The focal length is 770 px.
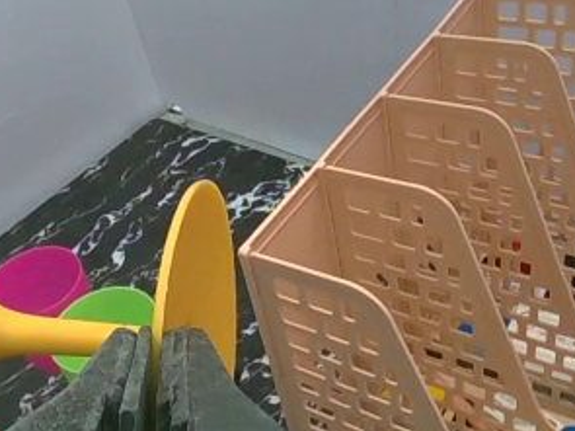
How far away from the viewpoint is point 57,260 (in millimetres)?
615

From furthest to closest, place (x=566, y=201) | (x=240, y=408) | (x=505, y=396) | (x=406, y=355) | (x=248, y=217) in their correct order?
1. (x=248, y=217)
2. (x=566, y=201)
3. (x=505, y=396)
4. (x=406, y=355)
5. (x=240, y=408)

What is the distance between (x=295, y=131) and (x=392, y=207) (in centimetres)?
52.1

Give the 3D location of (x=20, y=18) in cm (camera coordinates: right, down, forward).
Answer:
(-32.1, -23.7, 90.1)

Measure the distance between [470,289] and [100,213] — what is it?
1.903 ft

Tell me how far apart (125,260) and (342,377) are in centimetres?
46.3

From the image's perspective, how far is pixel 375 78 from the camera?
829 millimetres

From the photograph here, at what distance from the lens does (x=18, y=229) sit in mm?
931

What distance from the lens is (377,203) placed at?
452 mm

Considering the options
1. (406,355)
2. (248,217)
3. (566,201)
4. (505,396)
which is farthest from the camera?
(248,217)

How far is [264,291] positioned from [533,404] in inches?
7.55

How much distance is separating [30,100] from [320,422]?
2.091 feet

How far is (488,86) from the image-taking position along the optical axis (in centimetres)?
55.6

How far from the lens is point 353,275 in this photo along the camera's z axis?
504 millimetres

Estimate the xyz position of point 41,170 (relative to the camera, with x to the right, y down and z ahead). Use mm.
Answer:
(-325, -60, 988)

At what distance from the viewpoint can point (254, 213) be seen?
2.867ft

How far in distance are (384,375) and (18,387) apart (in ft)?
1.489

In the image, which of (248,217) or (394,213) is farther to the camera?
(248,217)

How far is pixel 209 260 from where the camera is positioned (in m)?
0.182

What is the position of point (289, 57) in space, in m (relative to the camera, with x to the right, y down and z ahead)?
(0.000, -0.179, 0.891)

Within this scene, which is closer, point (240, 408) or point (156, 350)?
point (240, 408)

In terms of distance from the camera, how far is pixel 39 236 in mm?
909

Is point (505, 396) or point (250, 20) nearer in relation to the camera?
point (505, 396)
